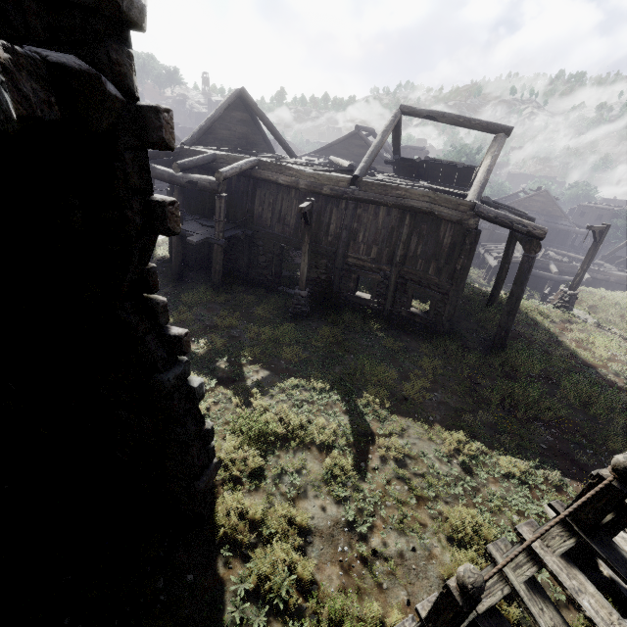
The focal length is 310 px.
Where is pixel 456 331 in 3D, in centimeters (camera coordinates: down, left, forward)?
(80, -628, 1381)

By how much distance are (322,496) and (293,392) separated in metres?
3.14

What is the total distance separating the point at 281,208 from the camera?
14.1 metres

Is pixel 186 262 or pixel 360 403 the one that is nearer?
pixel 360 403

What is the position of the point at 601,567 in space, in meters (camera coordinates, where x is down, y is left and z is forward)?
(4.48, -5.07, 5.52)

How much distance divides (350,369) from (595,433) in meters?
7.19

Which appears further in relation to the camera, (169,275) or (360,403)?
(169,275)

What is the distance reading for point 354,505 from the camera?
6.48m

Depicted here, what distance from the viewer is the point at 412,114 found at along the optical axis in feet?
48.4

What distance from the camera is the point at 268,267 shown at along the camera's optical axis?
50.7 feet

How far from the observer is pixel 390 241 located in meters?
12.7

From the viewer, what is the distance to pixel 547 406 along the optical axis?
9508mm

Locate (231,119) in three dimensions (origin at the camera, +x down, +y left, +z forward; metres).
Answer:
(-11.24, 4.73, 18.12)

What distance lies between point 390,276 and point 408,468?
777 cm

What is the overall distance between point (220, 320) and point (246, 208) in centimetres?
602

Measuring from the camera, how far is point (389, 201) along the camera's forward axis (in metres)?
12.1

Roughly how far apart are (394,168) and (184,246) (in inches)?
519

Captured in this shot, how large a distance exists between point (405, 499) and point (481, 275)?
3015cm

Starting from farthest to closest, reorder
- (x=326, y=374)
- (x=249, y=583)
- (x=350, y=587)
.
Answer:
(x=326, y=374)
(x=350, y=587)
(x=249, y=583)

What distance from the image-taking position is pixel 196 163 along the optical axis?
13656mm

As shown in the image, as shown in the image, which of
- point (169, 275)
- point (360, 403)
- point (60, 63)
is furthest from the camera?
point (169, 275)

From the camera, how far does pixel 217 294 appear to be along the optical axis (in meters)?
14.5

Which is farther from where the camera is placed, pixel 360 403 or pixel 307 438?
pixel 360 403
